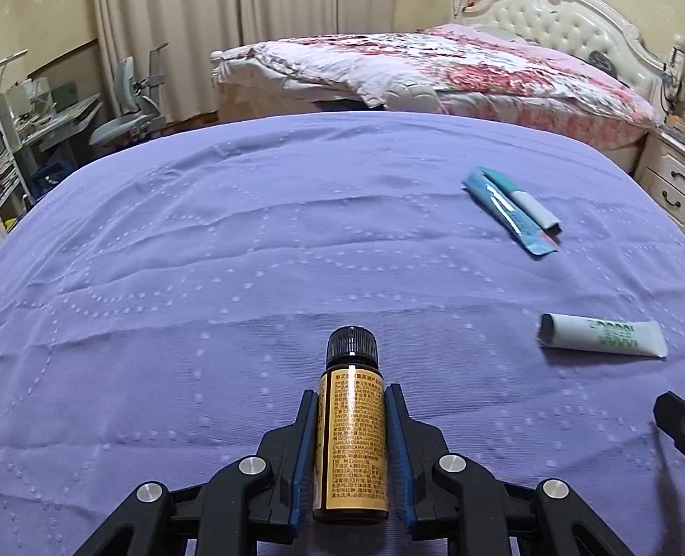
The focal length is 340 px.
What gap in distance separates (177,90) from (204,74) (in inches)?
9.70

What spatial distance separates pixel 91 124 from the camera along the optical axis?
167.1cm

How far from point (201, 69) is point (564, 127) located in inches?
99.46

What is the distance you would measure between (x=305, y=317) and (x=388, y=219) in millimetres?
91

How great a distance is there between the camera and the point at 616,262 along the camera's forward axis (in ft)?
0.60

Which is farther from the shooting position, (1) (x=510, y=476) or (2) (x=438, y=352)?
(2) (x=438, y=352)

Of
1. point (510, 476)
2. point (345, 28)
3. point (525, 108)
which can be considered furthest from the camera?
point (345, 28)

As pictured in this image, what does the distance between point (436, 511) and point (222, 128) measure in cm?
43.1

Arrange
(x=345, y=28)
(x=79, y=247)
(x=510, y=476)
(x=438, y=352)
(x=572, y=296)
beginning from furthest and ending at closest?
(x=345, y=28) > (x=79, y=247) > (x=572, y=296) > (x=438, y=352) > (x=510, y=476)

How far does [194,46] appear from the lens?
2.00 metres

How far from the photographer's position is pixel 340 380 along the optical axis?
108 mm

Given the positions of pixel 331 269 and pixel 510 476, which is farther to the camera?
pixel 331 269

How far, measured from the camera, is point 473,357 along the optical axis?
13.9cm

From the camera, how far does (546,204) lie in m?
0.23

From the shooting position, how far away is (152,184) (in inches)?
10.74

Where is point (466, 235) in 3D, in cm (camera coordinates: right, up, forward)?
(7.6, 2.7, 20.1)

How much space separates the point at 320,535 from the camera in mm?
90

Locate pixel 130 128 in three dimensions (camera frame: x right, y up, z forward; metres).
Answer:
(-1.260, 0.931, 1.623)

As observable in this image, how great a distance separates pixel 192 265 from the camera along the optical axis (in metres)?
0.19

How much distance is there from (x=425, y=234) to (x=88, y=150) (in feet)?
8.65

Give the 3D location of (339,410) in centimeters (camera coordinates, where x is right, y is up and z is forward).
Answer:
(-0.1, -4.0, 9.9)

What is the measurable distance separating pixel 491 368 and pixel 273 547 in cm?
11.2

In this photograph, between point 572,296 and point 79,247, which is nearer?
point 572,296
